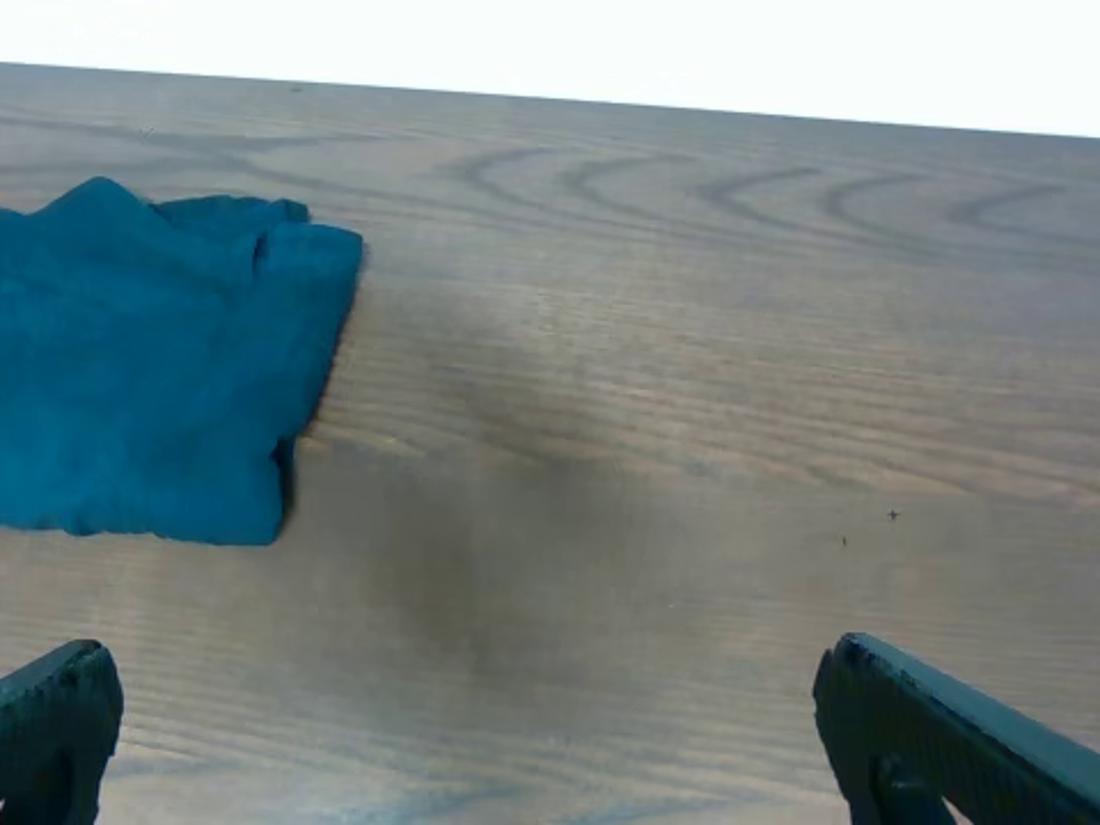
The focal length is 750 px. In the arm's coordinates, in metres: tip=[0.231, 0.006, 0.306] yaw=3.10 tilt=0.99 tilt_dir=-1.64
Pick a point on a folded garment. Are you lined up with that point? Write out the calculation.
Folded garment: pixel (111, 379)
Spot straight below the gripper: (436, 808)
Gap right in the picture: about -0.197 m
Gap up in the picture: about 0.217 m
Picture right, in the arm's axes = (cos(yaw), sin(yaw)) = (cos(3.10), sin(3.10)) = (-0.999, 0.042)
Picture up, in the arm's axes = (-sin(yaw), cos(yaw)) = (-0.042, -0.999)
Move = gap right * picture right + gap up * picture up = -0.197 * (-0.999, 0.042) + 0.217 * (-0.042, -0.999) = (0.188, -0.225) m
Goal = tip + move = (0.231, 0.006) + (0.188, -0.225) = (0.419, -0.219) m
Length of the move = sqrt(0.188^2 + (-0.225)^2) = 0.293 m
Lined up (within 0.02 m)? 0.293 >= 0.02, so no
